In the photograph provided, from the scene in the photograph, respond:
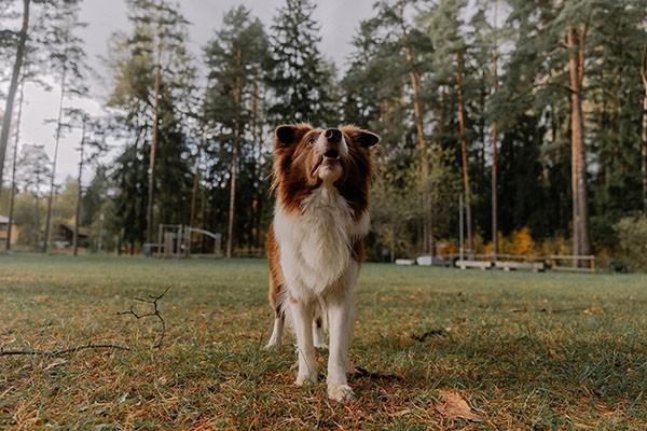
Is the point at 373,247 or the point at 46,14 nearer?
the point at 46,14

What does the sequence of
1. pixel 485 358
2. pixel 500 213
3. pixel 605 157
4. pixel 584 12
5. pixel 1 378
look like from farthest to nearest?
pixel 500 213
pixel 605 157
pixel 584 12
pixel 485 358
pixel 1 378

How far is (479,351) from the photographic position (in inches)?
121

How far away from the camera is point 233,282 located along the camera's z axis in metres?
8.91

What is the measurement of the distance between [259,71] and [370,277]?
22.5 m

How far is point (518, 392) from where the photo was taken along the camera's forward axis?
2178 millimetres

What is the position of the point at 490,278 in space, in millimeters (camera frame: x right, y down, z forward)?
(4776, 1808, 12641)

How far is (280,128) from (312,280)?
1015mm

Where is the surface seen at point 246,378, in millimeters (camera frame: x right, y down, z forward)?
(-411, 871, 2352)

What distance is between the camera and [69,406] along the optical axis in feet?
6.17

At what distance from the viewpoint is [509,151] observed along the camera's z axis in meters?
33.6

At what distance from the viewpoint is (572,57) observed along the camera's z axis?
59.8 ft

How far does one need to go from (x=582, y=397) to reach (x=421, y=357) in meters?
0.96

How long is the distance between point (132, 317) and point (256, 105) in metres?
28.6

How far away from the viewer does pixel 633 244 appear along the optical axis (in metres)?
17.8

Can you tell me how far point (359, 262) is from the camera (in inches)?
103

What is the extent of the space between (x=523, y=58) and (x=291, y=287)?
19402 mm

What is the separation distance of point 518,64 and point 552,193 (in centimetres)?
1606

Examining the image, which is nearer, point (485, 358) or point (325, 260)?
point (325, 260)

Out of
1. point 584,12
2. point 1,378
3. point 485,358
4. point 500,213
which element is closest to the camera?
point 1,378

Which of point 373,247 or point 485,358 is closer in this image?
point 485,358

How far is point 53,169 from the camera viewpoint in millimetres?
30938

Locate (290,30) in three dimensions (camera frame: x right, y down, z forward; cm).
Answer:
(-228, -1280, 3052)
